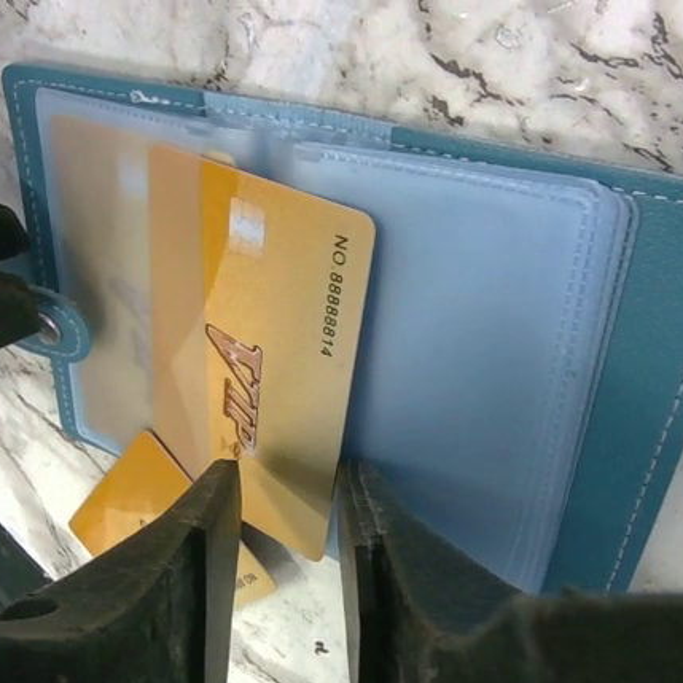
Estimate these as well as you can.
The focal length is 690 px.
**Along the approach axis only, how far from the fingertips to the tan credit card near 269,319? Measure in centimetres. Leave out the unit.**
1.7

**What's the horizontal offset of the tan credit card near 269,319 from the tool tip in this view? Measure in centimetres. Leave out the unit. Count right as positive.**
-0.4

